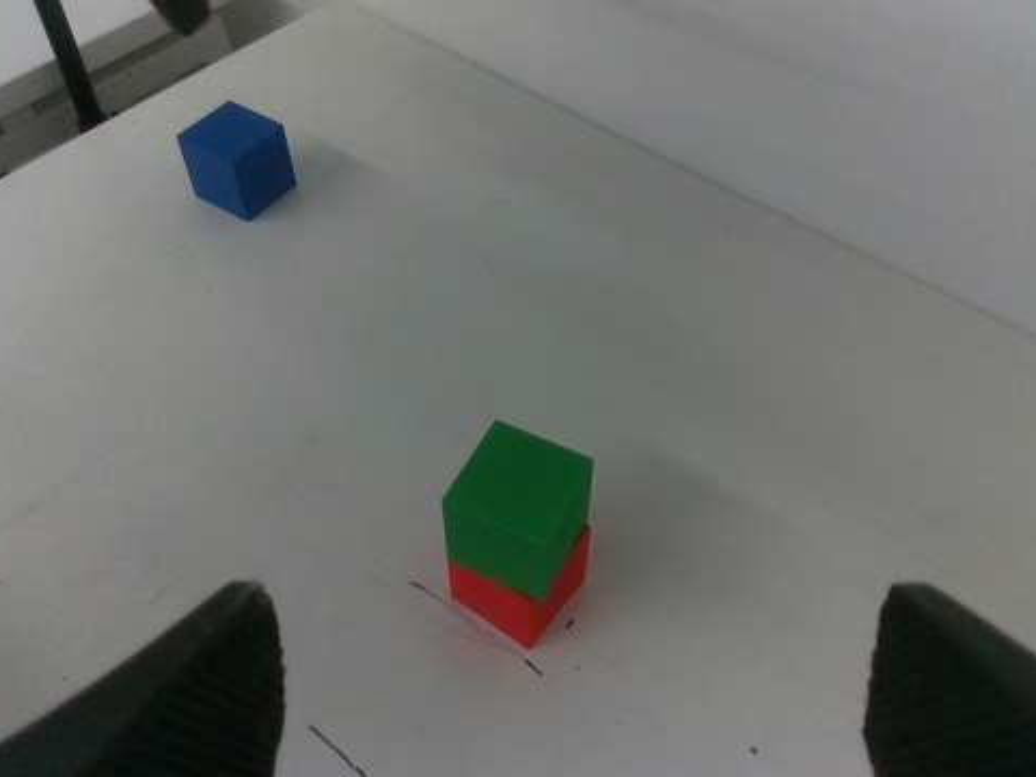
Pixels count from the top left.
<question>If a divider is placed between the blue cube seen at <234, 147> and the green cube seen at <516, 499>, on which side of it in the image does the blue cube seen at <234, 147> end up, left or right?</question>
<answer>left</answer>
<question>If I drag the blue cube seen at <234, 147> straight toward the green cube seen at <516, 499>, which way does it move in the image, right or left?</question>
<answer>right</answer>
